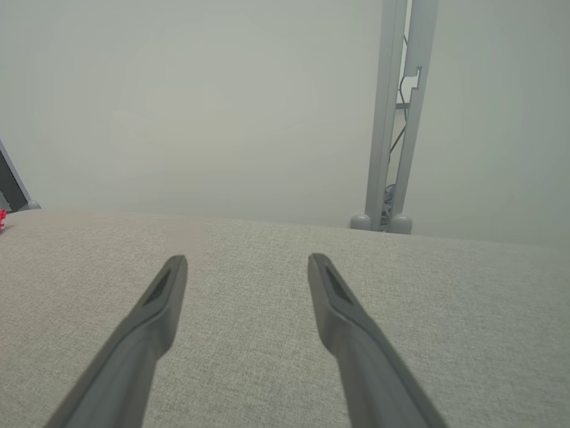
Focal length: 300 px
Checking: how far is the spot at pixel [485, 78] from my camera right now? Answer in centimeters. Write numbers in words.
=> fifty centimetres
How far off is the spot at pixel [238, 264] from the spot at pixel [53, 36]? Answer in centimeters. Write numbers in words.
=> sixty-nine centimetres
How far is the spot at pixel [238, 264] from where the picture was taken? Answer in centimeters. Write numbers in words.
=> twenty-eight centimetres
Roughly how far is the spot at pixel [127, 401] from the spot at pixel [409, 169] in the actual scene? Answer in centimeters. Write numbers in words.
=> sixty centimetres
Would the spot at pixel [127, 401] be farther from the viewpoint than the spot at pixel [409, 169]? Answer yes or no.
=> no
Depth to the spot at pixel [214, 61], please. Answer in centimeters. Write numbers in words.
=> fifty-six centimetres
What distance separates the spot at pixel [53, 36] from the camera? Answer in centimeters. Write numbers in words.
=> fifty-nine centimetres
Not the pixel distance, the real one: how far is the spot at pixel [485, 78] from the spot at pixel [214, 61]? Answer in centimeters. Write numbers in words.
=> forty-four centimetres
